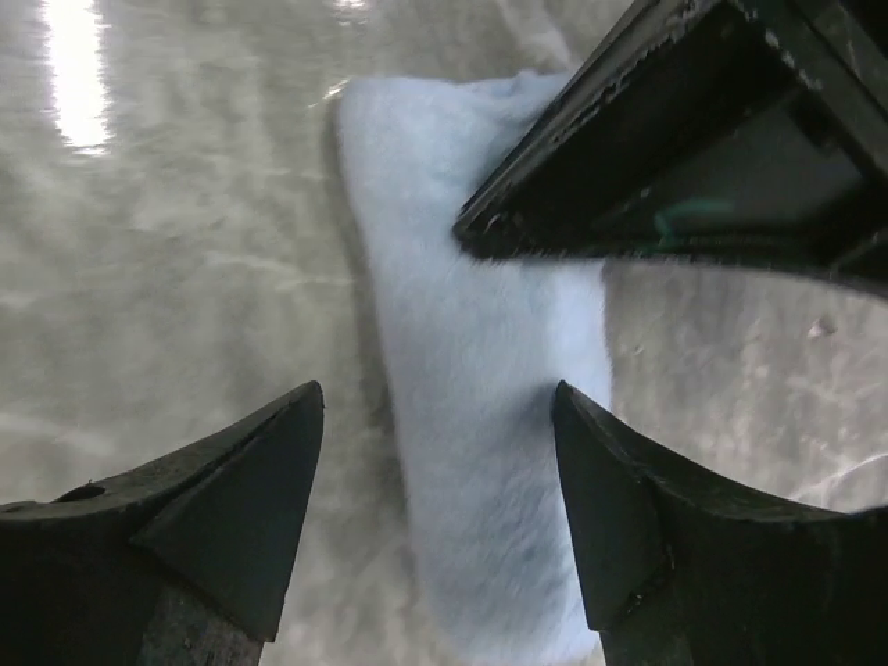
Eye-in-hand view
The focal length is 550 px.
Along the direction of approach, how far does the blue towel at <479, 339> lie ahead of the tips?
That'd be 13 mm.
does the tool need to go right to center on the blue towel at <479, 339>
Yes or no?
Yes.
